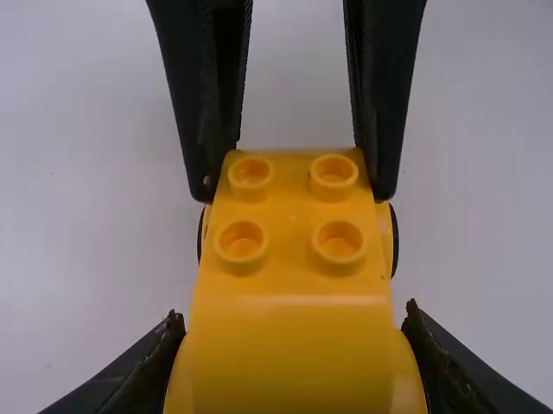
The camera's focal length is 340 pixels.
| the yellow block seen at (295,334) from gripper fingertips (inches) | 1.6 |
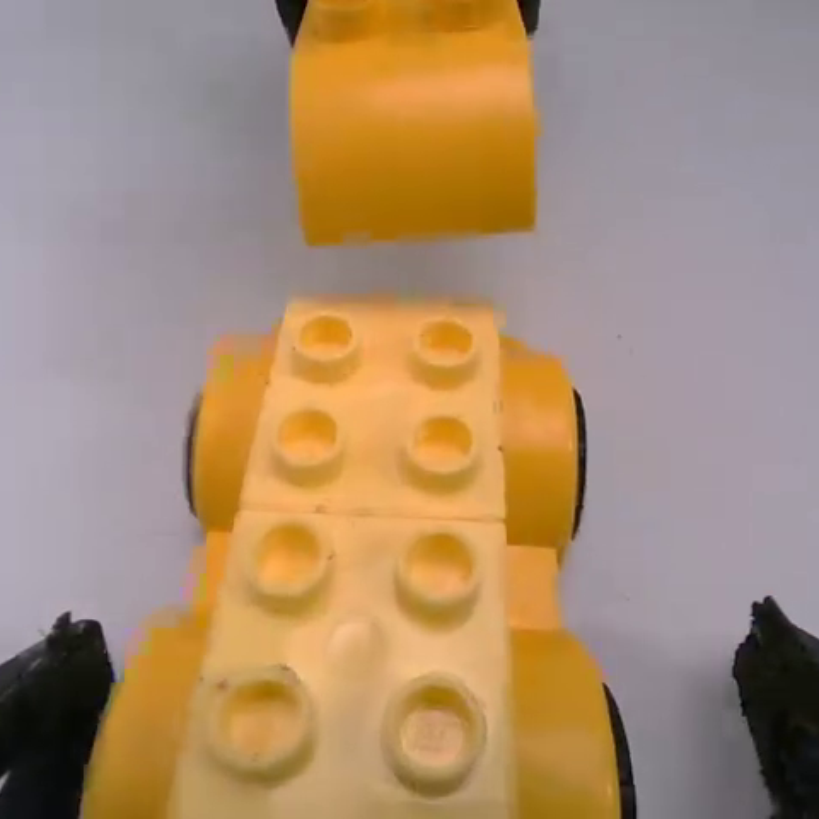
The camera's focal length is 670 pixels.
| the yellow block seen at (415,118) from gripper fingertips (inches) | 3.0 |
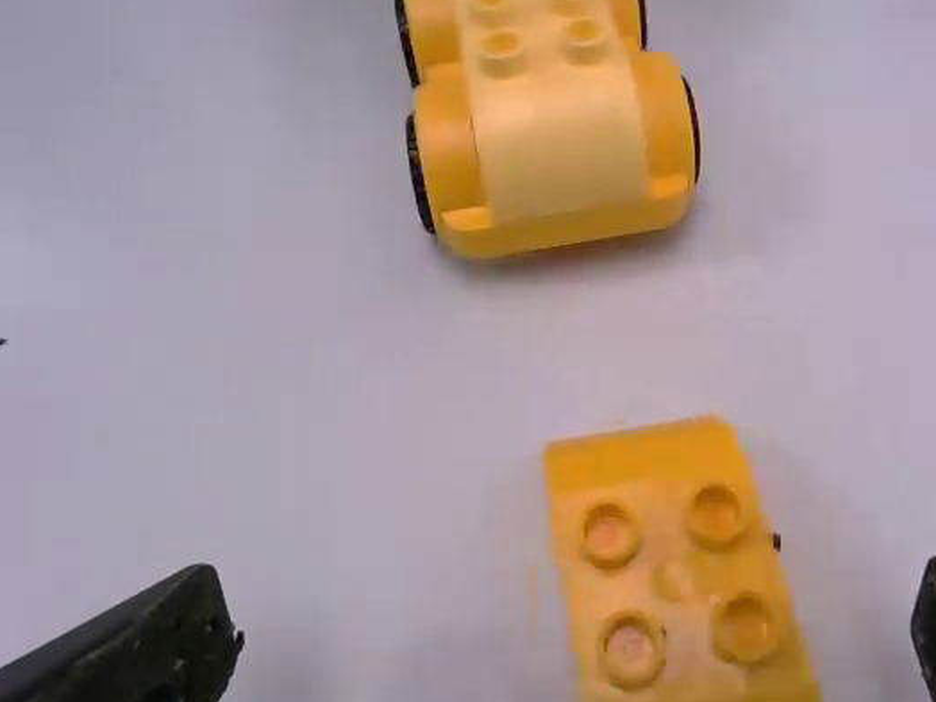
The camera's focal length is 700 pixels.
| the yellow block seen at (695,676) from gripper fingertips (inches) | 0.7 |
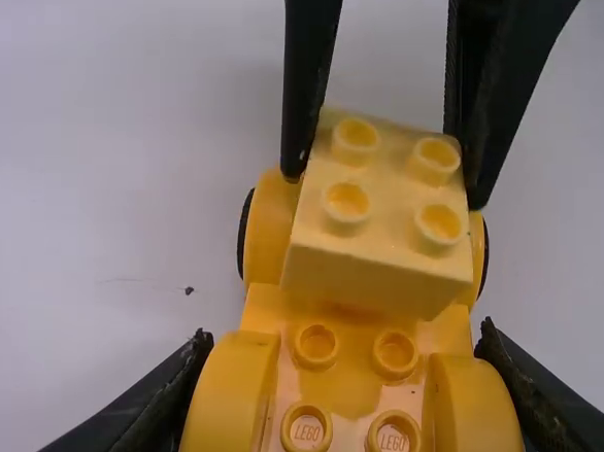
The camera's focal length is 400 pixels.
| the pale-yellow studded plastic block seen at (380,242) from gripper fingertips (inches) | 1.4 |
